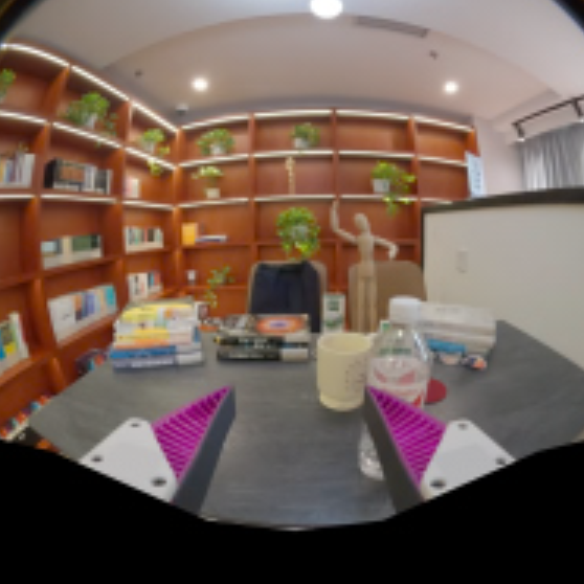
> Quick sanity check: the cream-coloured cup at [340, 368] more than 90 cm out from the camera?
No
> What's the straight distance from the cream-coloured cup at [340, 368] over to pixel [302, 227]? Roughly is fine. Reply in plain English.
The real-world distance between the cream-coloured cup at [340, 368] and pixel [302, 227] is approximately 209 cm.
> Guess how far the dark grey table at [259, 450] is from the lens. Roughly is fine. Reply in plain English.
The dark grey table at [259, 450] sits 34 cm from the camera.
